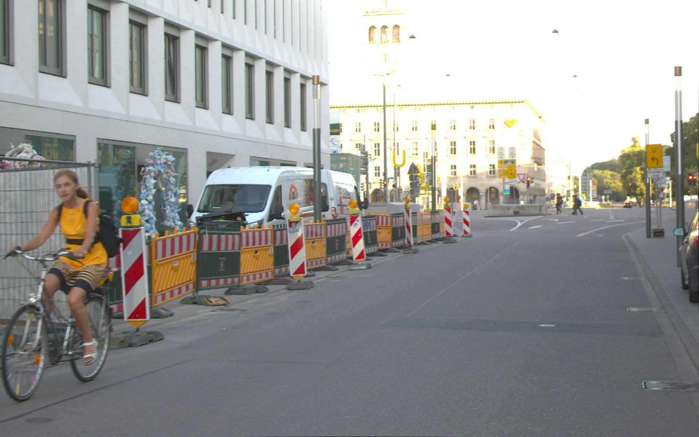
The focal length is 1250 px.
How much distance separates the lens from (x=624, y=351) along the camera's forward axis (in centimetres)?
1306

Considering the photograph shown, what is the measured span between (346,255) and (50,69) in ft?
25.2

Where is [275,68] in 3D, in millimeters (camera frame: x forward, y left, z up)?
(44418, 2546, 5154)

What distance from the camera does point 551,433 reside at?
825 cm

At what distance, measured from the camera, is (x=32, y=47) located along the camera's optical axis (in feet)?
86.7

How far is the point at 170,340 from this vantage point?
46.1ft

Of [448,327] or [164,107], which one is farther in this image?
[164,107]

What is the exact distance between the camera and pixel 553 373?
1125 cm

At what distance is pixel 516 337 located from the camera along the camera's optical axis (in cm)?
1421

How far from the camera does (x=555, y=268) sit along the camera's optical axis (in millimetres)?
27210

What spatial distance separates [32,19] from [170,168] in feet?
24.0

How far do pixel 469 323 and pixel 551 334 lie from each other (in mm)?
1321

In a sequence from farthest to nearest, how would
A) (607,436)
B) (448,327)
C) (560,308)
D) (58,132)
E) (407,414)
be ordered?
(58,132), (560,308), (448,327), (407,414), (607,436)

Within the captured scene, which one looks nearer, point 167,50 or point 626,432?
point 626,432

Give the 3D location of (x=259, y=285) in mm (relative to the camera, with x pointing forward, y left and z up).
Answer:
(21017, 1474, -1199)

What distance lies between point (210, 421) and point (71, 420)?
93 cm

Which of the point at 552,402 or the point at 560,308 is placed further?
the point at 560,308

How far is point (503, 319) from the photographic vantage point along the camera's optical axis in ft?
53.3

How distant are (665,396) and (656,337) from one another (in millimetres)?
4487

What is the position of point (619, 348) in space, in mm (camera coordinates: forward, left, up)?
(13186, -2872, -1411)

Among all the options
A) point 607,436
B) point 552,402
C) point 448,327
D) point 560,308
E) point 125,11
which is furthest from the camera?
point 125,11

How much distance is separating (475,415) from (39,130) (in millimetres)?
18919

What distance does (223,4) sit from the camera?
39.3 metres
